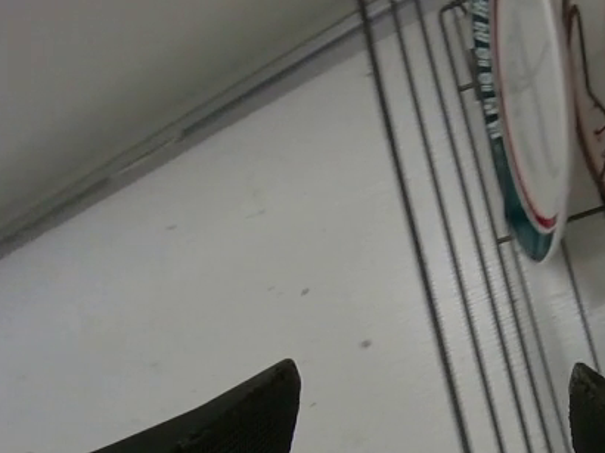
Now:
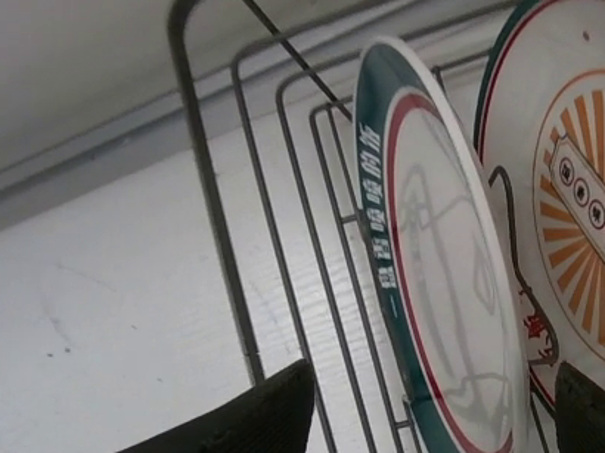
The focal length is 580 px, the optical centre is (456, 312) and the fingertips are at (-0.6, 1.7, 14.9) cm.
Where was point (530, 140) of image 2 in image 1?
out of view
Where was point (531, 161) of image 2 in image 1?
[604, 10]
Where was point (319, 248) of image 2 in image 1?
[447, 120]
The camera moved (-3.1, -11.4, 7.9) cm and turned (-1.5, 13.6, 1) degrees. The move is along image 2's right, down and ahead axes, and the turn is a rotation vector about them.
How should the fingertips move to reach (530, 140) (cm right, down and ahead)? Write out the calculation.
Match in image 1: out of view, so can't triangulate
Depth ≈ 25.1 cm
Right of the camera = (x - centre x) * depth / focal length = (530 - 456) * 25.1 / 580 = 3.2 cm
Down from the camera = (y - centre y) * depth / focal length = (140 - 312) * 25.1 / 580 = -7.4 cm
From the fingertips = (right, down, depth) - fingertips = (3.2, -7.4, 25.1) - (-0.6, 1.7, 14.9) = (3.8, -9.1, 10.2) cm
Between the fingers? no
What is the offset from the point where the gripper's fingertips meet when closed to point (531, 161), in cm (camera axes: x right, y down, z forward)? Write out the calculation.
Match in image 1: (604, 10)
Lens distortion: small
Without the rotation = (604, 10) rotated by (1.5, -13.6, -1) degrees = (459, -1)
Shift in y = -1 - 161 = -162 px
Pixels from centre = -1 - 312 = -313 px
Depth = (focal length * move down - pixels from centre * move ahead) / shift = (580 * (-11.4) - (-313) * 7.9) / (-162) = (-6612 - (-2472.7)) / (-162) = -4139.3 / (-162) = 25.6 cm
Right of the camera = (x - centre x) * depth / focal length = (531 - 456) * 25.6 / 580 = 3.3 cm
Down from the camera = (y - centre y) * depth / focal length = (161 - 312) * 25.6 / 580 = -6.7 cm
From the fingertips = (right, down, depth) - fingertips = (3.3, -6.7, 25.6) - (-0.6, 1.7, 14.9) = (3.9, -8.4, 10.7) cm
Between the fingers? no
